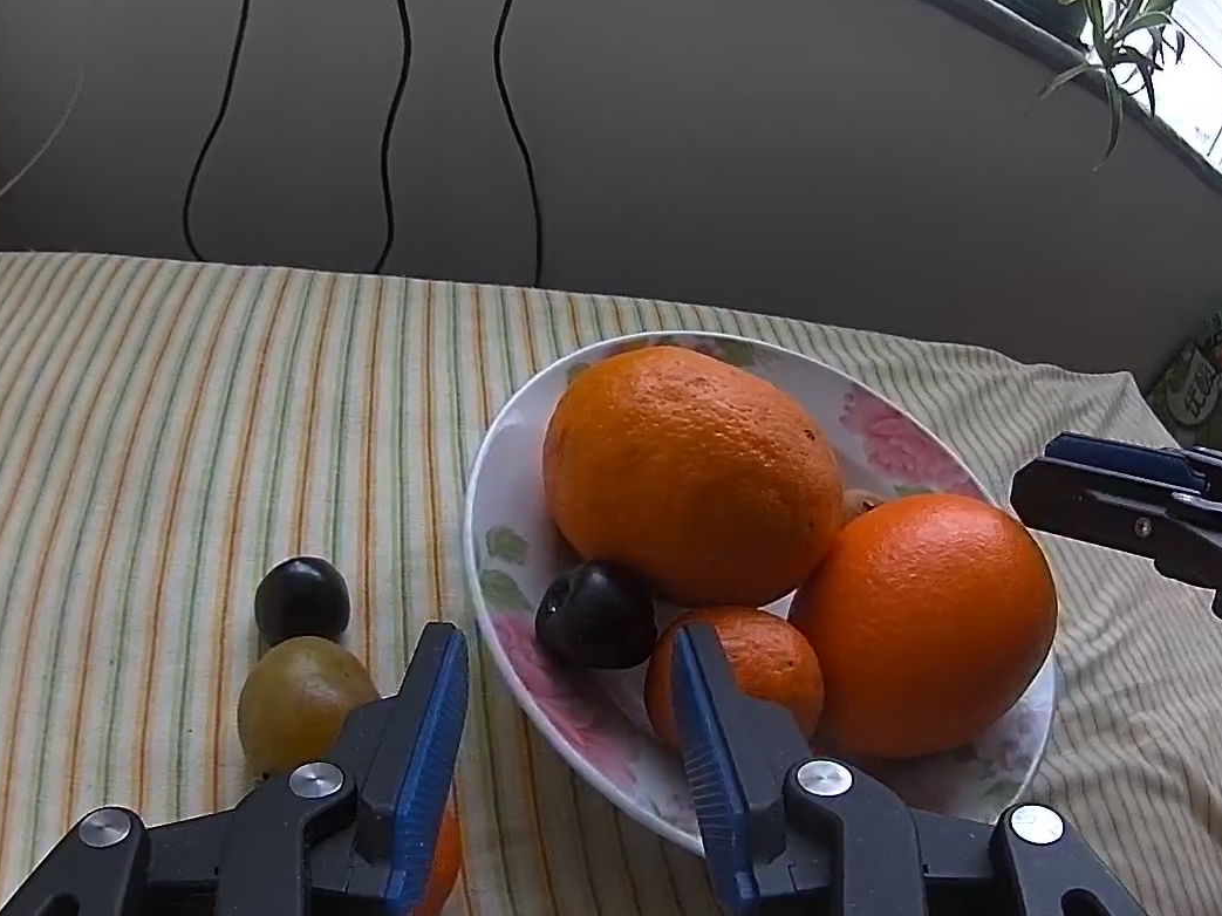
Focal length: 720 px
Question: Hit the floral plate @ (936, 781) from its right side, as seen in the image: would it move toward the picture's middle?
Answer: yes

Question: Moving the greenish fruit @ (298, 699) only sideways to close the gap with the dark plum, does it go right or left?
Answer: right

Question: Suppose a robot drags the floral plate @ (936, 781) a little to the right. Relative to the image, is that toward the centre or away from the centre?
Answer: away from the centre

